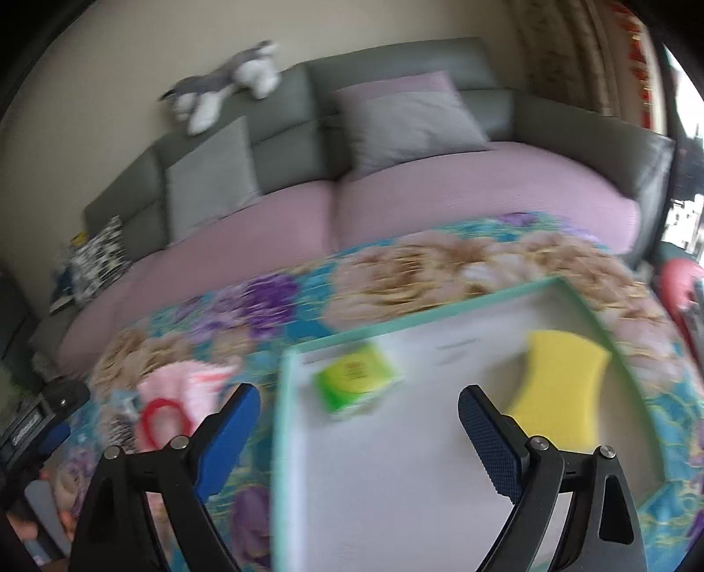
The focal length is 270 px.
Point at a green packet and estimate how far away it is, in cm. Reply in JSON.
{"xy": [357, 381], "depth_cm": 21.5}
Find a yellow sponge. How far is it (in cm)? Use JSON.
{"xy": [561, 379], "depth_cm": 15.0}
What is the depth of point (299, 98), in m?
0.76
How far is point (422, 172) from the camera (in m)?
0.57
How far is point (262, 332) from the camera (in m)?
0.33
